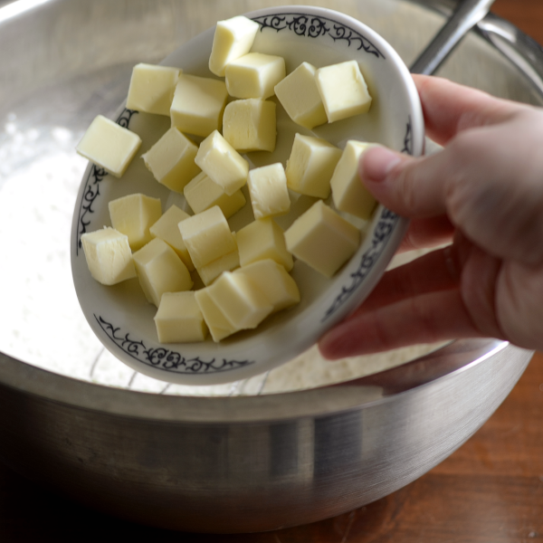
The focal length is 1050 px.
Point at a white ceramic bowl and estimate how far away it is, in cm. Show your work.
Pixel: (315, 289)
Edge pixels: (141, 370), (377, 36)
Size in the image = √((377 − 141)² + (370 − 36)²) = 409 px
True size ≈ 15.7 cm
Distance from the camera = focal length × true size ÷ size in the image = 1050 × 15.7 ÷ 409 = 40.3 cm
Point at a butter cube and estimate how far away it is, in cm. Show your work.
Pixel: (351, 183)
Edge pixels: (348, 141), (356, 215)
Size in the image = √((356 − 348)² + (215 − 141)²) = 74 px
True size ≈ 2.6 cm
Distance from the camera = focal length × true size ÷ size in the image = 1050 × 2.6 ÷ 74 = 36.9 cm
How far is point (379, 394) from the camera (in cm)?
33.7
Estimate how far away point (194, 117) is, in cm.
43.2
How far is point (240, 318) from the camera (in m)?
0.381
